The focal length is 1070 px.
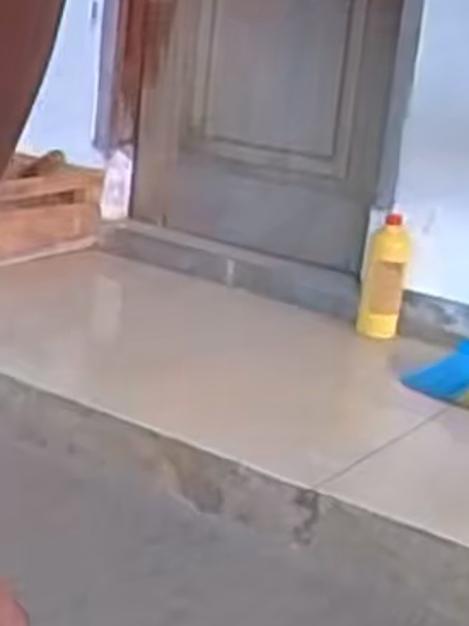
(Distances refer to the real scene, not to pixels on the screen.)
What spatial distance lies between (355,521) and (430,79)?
1.020 metres

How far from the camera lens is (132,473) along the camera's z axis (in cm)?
161.3

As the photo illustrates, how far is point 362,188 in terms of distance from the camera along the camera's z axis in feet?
7.480

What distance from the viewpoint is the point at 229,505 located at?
4.977ft

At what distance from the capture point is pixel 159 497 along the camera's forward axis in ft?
5.172

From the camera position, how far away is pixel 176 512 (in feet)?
5.079

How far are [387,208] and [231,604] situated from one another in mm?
1046

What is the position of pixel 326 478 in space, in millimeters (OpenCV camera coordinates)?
(185, 333, 2136)

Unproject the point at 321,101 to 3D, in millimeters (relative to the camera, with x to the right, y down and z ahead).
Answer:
(192, -465, 2393)

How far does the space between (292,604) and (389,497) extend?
0.664m

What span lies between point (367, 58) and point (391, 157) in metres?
0.229

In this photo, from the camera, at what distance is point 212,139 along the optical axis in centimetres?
255.7

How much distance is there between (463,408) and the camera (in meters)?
1.934

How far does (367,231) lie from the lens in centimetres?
226.0

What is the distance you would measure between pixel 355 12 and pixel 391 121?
0.282m

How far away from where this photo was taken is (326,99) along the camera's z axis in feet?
7.817

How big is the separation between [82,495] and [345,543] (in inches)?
17.18

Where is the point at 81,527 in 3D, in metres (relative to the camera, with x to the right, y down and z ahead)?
(-0.229, 0.321, 1.586)
